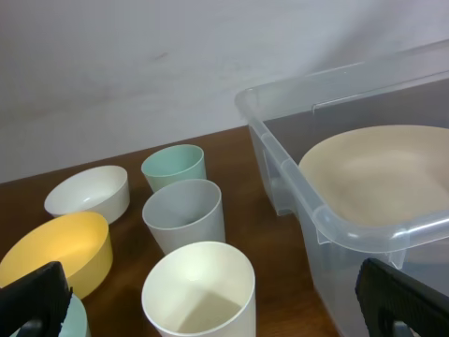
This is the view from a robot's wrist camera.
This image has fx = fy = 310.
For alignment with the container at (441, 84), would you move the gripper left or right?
My answer: right.
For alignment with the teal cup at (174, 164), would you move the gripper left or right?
My answer: left.
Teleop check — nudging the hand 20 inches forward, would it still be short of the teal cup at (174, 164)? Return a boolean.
false
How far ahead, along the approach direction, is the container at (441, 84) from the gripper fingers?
Close to 33.2 centimeters.
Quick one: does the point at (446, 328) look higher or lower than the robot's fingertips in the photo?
In the photo, the point at (446, 328) appears lower than the robot's fingertips.
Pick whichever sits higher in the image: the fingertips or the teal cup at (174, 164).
The teal cup at (174, 164) is higher in the image.
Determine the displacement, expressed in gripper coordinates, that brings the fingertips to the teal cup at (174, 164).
It's 5.5 centimeters to the left, 9.8 centimeters down and 29.0 centimeters forward in the gripper's frame.
